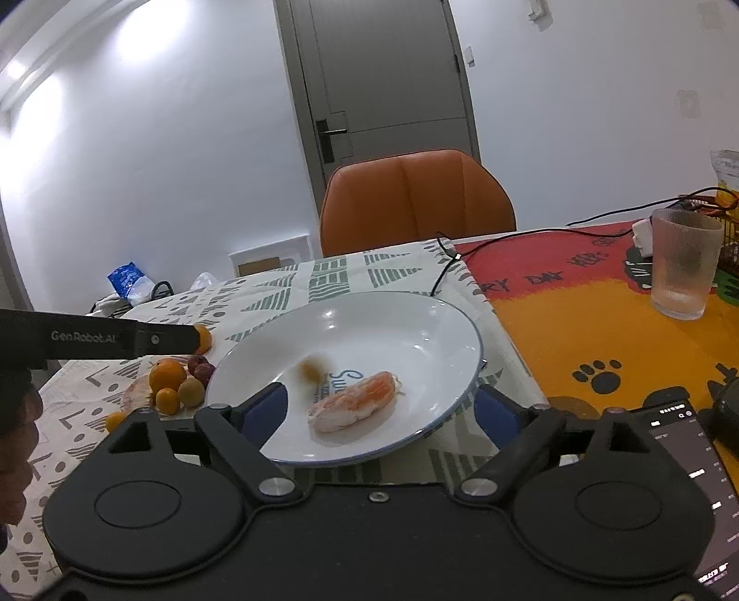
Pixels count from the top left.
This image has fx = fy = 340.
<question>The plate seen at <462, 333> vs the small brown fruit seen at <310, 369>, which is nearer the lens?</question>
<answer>The plate</answer>
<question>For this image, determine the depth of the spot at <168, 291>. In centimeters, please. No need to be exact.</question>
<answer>179 centimeters</answer>
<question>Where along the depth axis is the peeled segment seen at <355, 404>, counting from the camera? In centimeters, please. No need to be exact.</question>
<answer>22 centimeters</answer>
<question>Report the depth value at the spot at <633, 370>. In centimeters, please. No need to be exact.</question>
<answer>22 centimeters</answer>
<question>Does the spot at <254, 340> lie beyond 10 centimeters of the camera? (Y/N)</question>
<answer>Y</answer>
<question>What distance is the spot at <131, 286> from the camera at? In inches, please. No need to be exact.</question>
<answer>65 inches</answer>
